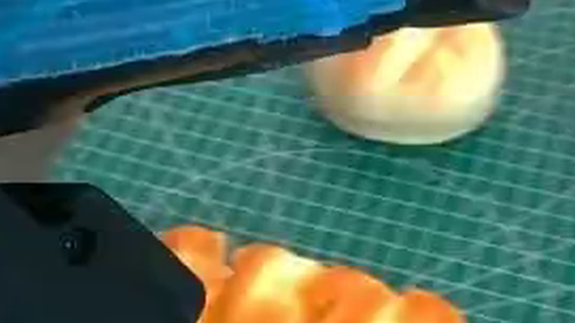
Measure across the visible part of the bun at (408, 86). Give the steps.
Physical span: about 7.9 cm
Edge pixels: (307, 93), (504, 81)
Span in the image = sqrt((504 - 307)^2 + (93 - 81)^2) = 197 px
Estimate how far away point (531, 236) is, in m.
0.304
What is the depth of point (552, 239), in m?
0.303
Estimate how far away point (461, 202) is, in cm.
31.5
